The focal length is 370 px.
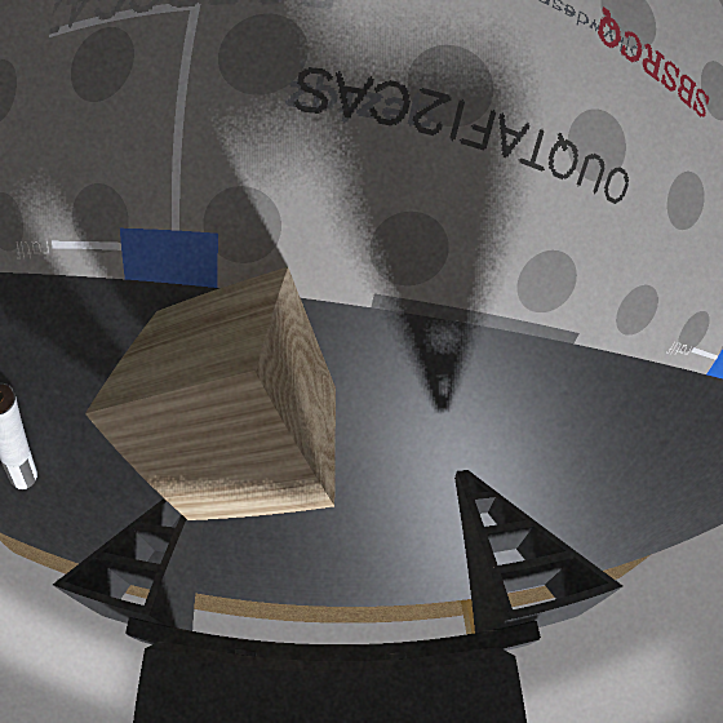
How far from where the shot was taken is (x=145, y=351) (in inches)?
2.91

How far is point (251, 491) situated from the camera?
0.076m

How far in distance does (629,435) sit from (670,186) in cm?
11.7

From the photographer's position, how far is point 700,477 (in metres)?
0.189

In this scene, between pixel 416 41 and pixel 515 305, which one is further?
pixel 515 305

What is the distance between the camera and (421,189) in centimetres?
7.8

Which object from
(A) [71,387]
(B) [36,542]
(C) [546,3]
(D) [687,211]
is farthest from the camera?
(B) [36,542]

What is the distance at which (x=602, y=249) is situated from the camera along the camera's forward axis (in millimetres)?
87

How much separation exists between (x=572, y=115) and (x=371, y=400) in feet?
0.333

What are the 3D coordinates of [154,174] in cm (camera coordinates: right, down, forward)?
(-5.0, -4.5, 7.1)

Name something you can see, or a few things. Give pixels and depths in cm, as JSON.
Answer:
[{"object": "battery", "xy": [14, 442], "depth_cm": 11.1}, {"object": "cube", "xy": [227, 404], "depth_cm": 6.0}]

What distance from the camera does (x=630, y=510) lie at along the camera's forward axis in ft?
0.649

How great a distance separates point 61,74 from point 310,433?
11.2 cm

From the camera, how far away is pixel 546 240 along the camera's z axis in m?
0.086

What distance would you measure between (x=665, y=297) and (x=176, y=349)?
0.148 meters

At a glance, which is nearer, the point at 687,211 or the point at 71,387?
the point at 687,211

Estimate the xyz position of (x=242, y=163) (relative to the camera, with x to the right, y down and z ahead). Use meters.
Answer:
(-0.027, -0.045, 0.072)

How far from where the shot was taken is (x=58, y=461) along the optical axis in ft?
0.454
